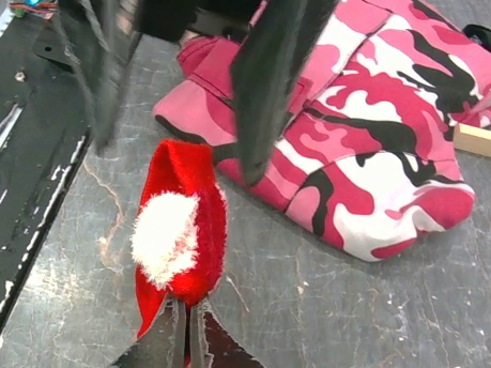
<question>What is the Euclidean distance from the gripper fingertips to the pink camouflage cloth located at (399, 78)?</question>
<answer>398 millimetres.</answer>
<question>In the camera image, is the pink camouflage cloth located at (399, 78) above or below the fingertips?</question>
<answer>Above.</answer>
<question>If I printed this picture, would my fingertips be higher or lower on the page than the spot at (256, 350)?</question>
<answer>Higher.</answer>
